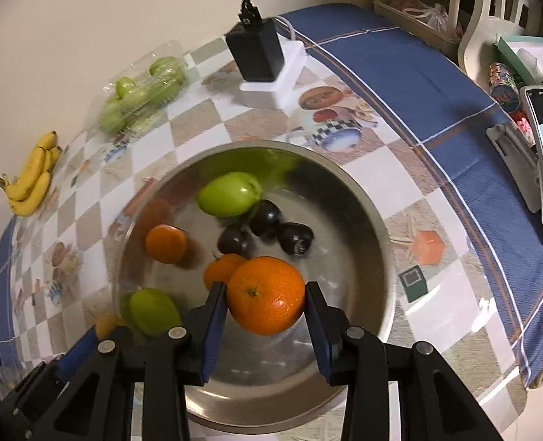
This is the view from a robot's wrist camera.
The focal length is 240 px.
Prompt: Is the point at <241, 148> nearer the camera than the point at <90, 116> is? Write 1 for yes and 0 for no.
Response: 1

Prompt: how far the point at <130, 47> from the point at <295, 66>
Response: The distance of the point at <130, 47> from the point at <295, 66> is about 327 mm.

Prompt: Please determine how far apart the point at <90, 116> and the point at <294, 349> are.
Response: Straight-line distance, the point at <90, 116> to the point at <294, 349>: 433 mm.

Prompt: How much distance separates the camera from the point at <432, 115>?
Response: From the viewpoint of this photo, the point at <432, 115> is 203 mm away.

